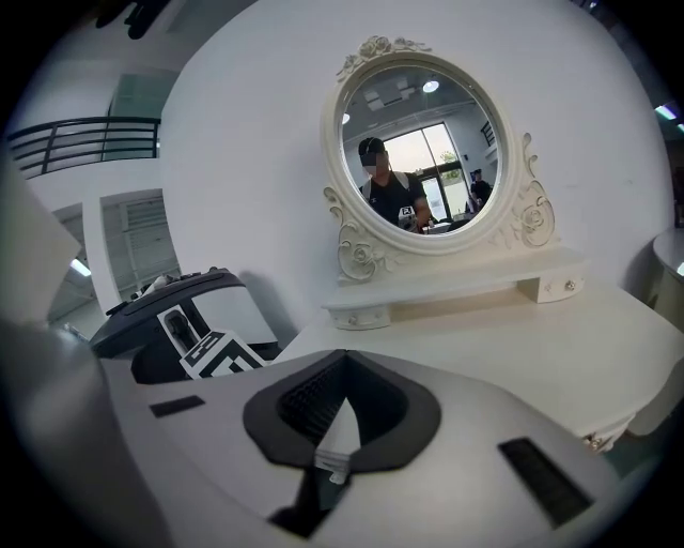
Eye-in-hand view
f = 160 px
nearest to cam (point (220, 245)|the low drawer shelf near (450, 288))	The low drawer shelf near (450, 288)
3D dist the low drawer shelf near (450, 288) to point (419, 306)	0.144 meters
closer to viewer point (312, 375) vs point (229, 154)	Point (312, 375)
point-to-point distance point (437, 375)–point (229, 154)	1.015 meters
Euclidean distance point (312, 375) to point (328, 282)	0.534 meters
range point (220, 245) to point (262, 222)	0.429 meters
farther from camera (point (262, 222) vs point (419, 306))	Point (262, 222)
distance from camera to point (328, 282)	0.605 meters
